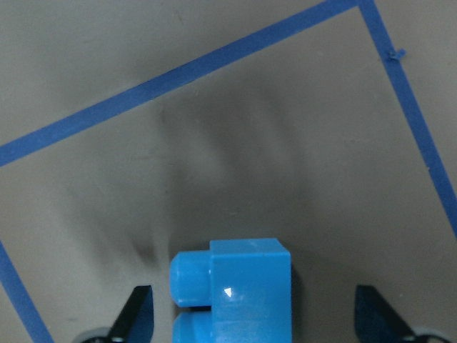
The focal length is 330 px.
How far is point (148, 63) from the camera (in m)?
0.177
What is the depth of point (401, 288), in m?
0.194
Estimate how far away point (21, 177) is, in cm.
17.4
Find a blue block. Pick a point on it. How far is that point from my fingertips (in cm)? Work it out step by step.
Where the fingertips would meet: at (256, 291), depth ≈ 16.0 cm
Blue block: at (240, 278), depth ≈ 15.4 cm
Ahead = object depth - fingertip depth = 15.4 - 16.0 = -0.6 cm
Right of the fingertips ≈ -0.8 cm
Down from the fingertips ≈ -0.8 cm
Total distance = sqrt(ahead^2 + right^2 + down^2) = sqrt((-0.6)^2 + (-0.8)^2 + (-0.8)^2) = 1.3 cm
